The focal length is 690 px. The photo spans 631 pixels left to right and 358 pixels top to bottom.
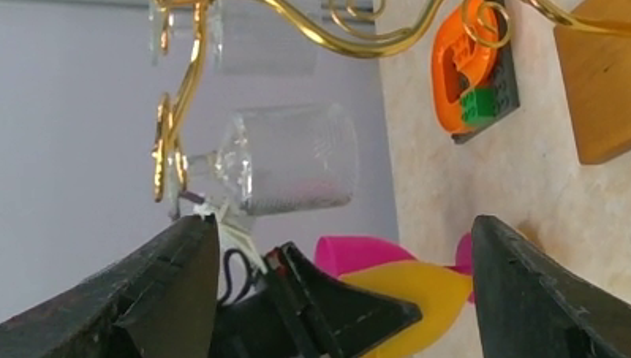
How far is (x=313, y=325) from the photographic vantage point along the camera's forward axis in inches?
19.93

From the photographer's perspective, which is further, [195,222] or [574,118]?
[574,118]

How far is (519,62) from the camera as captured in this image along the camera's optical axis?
64.0cm

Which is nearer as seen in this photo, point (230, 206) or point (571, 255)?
point (230, 206)

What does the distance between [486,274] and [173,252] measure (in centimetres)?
5.9

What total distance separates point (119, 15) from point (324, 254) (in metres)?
0.53

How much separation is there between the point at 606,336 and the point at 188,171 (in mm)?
354

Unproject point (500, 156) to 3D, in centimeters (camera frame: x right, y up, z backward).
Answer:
(18.7, 2.3, -67.8)

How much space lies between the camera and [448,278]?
0.57 meters

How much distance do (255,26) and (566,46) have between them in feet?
0.83

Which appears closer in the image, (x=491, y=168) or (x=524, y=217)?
(x=524, y=217)

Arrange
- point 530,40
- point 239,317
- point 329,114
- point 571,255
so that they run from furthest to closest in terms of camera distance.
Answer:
point 530,40
point 571,255
point 239,317
point 329,114

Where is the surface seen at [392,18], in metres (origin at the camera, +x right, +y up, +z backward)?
(0.112, 0.231, -0.965)

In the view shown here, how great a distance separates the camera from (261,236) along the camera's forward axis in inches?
37.80

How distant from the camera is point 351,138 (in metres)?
0.43

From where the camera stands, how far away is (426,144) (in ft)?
2.82

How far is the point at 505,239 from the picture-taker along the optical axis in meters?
0.12

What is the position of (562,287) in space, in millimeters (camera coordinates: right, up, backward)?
(36, -16, -99)

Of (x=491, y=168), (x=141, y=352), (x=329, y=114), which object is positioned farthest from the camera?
(x=491, y=168)

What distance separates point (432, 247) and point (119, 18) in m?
0.56

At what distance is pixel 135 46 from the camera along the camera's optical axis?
3.260ft

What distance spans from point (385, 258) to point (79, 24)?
586mm

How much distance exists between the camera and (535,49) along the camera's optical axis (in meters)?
0.61
